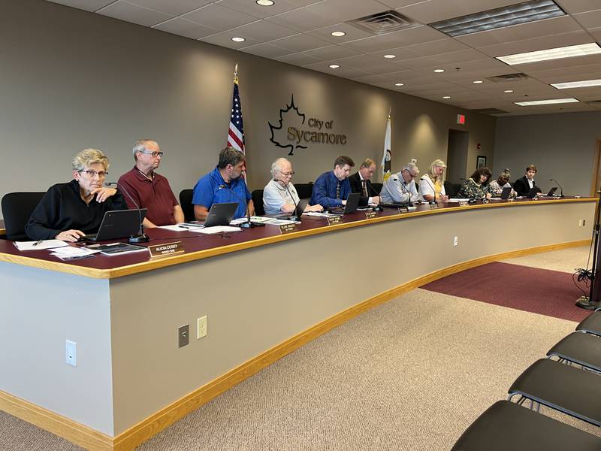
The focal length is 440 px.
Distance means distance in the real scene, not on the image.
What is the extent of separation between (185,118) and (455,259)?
3730 mm

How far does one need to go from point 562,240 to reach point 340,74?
465 cm

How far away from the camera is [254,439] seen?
2.08 m

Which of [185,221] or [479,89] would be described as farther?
[479,89]

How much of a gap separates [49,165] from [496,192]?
265 inches

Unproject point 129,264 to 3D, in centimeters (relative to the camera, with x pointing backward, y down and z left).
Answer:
(-187, 16, 72)

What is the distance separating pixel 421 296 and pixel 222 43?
3.80 metres

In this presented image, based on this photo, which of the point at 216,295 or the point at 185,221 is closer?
the point at 216,295

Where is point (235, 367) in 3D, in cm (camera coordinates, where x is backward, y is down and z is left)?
(-259, 83, 38)

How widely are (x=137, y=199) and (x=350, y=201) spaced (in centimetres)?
180

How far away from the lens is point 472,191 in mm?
6605

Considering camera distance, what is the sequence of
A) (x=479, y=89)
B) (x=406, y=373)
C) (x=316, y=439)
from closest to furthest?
(x=316, y=439) → (x=406, y=373) → (x=479, y=89)

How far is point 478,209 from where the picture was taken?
18.9ft

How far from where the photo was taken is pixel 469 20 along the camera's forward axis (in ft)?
14.7

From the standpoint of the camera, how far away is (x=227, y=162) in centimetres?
350

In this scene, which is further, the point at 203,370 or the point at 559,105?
the point at 559,105

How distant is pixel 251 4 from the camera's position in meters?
4.11

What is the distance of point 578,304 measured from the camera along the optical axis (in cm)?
428

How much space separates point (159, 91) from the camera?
5.02m

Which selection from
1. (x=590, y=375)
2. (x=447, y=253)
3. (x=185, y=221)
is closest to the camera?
(x=590, y=375)

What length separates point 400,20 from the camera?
177 inches

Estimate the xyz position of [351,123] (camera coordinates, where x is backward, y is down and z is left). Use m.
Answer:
(-7.80, -1.80, -0.89)

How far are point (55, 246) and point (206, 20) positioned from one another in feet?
10.8
